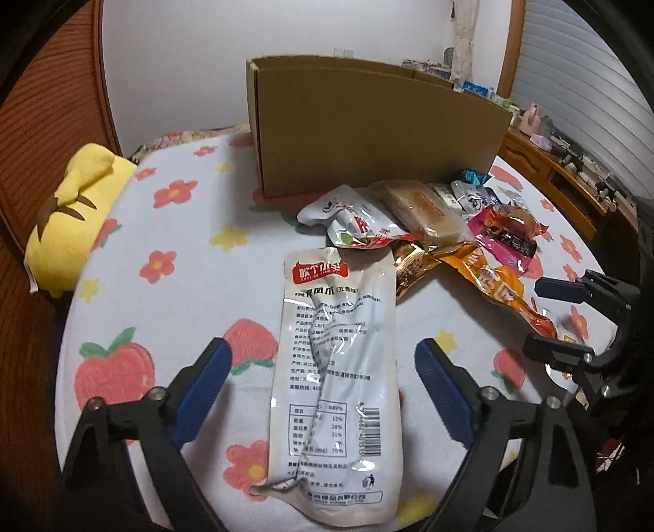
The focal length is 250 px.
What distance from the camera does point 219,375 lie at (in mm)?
96

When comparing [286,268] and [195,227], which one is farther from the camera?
[195,227]

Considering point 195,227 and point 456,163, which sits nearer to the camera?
point 195,227

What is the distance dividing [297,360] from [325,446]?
51 mm

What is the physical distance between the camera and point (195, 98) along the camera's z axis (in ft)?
4.560

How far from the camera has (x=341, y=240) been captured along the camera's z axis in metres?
0.184

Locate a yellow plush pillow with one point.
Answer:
(78,213)

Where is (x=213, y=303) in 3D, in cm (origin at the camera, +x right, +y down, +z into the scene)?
(-7.4, 2.1, 15.5)

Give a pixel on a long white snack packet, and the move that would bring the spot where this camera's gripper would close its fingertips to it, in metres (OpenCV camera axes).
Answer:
[331, 360], offset (0.003, 0.009, -0.012)

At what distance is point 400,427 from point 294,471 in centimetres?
5.4

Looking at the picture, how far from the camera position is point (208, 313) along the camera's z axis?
5.88 inches

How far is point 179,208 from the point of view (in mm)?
214

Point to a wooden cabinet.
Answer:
[552,172]

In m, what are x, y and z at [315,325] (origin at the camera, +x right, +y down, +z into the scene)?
(-0.006, 0.031, 0.142)

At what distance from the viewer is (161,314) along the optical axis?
14.4cm

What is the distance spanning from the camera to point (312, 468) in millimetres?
83

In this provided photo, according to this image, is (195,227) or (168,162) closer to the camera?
(195,227)

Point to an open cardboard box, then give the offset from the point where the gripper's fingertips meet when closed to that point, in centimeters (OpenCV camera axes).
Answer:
(376,123), offset (4.6, -16.5, 6.0)

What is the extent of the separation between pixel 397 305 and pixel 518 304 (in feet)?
0.331

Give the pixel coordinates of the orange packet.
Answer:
(495, 287)

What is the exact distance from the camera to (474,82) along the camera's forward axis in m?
1.345

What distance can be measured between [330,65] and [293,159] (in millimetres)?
260
